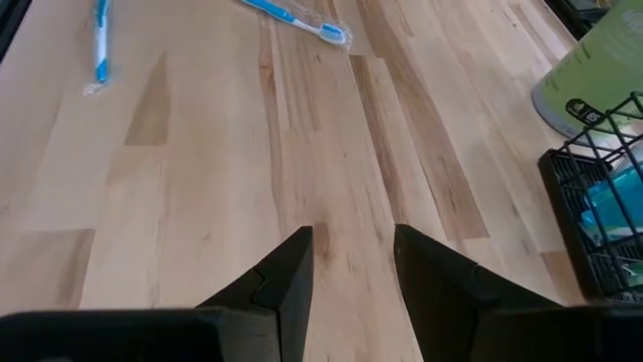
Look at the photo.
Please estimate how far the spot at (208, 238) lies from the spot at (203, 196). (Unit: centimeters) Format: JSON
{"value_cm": 3.5}
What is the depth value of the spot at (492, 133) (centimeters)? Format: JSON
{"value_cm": 36.0}
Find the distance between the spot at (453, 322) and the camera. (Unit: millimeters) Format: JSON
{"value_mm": 67}
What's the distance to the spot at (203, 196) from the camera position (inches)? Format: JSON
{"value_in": 9.8}
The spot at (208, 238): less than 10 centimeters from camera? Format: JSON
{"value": false}
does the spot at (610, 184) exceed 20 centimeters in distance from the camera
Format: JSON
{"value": true}
